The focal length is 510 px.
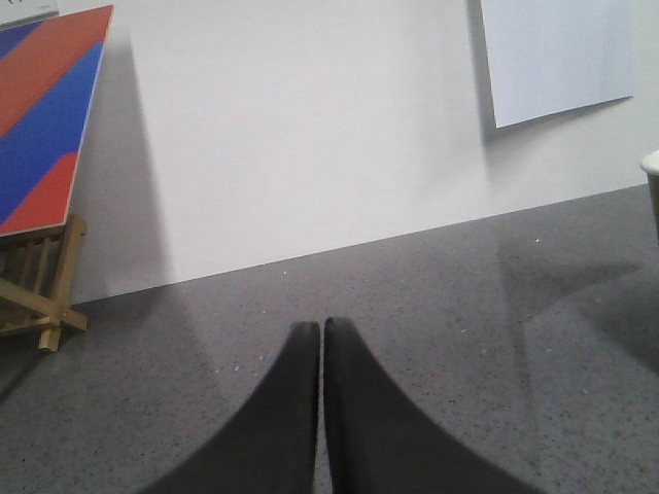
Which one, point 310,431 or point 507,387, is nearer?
point 310,431

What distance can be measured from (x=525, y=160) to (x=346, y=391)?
2.085 feet

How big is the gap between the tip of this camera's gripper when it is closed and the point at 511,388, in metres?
0.247

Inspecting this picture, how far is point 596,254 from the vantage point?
48.7 centimetres

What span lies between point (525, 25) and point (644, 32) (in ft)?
0.507

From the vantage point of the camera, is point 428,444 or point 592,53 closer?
point 428,444

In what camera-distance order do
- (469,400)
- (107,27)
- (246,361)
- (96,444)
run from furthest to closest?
(107,27) > (246,361) > (96,444) > (469,400)

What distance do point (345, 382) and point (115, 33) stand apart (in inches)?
25.39

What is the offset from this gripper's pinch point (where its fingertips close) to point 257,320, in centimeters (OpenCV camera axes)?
(-6.1, 6.7, 39.2)

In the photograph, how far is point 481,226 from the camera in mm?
639

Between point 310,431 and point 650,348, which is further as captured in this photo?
point 650,348

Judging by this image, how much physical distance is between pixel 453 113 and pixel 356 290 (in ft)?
0.883

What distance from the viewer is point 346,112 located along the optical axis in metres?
0.641

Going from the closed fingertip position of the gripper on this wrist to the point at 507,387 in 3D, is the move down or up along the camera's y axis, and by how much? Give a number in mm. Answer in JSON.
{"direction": "down", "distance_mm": 73}

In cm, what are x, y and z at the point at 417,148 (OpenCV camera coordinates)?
(12.7, -9.8, 65.1)

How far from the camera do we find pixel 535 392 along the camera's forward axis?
0.313 metres

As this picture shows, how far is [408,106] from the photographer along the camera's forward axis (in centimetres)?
63.9

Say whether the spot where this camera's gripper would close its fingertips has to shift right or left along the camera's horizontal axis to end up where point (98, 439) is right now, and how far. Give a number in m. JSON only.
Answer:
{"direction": "left", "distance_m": 0.159}

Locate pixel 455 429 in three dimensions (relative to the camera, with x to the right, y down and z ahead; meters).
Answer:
(0.080, 0.119, 0.298)

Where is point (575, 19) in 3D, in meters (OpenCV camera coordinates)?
(0.302, -0.243, 0.601)

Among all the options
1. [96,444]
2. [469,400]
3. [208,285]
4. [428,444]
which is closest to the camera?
[428,444]

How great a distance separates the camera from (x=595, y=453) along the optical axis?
0.257m

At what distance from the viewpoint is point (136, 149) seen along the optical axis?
655mm

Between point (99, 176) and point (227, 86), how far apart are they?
20.6 cm

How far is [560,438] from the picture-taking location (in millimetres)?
272

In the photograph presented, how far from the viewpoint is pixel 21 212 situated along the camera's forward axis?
1.451ft

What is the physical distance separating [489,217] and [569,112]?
0.161 metres
